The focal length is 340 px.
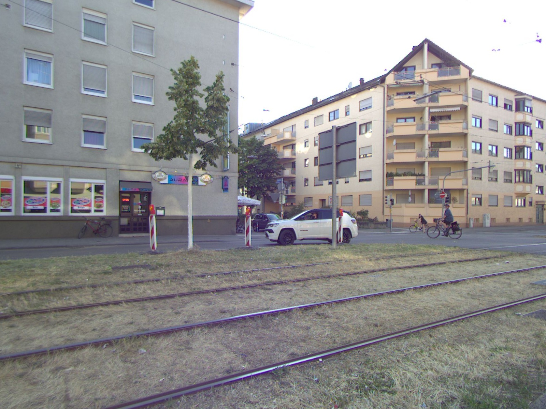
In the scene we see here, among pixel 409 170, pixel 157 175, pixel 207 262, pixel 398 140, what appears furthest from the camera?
pixel 398 140

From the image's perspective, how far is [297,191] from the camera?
51.4 meters

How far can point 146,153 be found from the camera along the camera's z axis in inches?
350

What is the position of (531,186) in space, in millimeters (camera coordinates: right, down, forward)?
(33380, -2212, 44214)

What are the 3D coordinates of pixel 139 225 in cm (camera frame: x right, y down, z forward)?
(-774, 118, 1924)

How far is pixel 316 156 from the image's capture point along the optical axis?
43.2ft

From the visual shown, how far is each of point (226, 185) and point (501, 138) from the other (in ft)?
118

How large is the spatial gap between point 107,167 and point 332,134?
12.6 m

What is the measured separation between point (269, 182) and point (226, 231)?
25568mm

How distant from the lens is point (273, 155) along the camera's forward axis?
49.5m

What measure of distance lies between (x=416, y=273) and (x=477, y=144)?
3701 cm

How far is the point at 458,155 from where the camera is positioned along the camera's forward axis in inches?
1368

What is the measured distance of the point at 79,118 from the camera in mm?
17485

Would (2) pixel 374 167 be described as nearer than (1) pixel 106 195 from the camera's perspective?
No

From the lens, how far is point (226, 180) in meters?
21.6

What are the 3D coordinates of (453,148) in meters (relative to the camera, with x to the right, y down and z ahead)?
(18.42, -5.51, 34.89)

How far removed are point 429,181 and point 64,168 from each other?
107 feet

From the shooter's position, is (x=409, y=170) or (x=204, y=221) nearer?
(x=204, y=221)

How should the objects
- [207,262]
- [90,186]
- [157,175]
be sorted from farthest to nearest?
[157,175] > [90,186] > [207,262]

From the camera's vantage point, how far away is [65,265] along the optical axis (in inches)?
292

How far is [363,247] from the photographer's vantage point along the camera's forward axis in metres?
12.0

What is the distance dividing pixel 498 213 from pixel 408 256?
37.4m
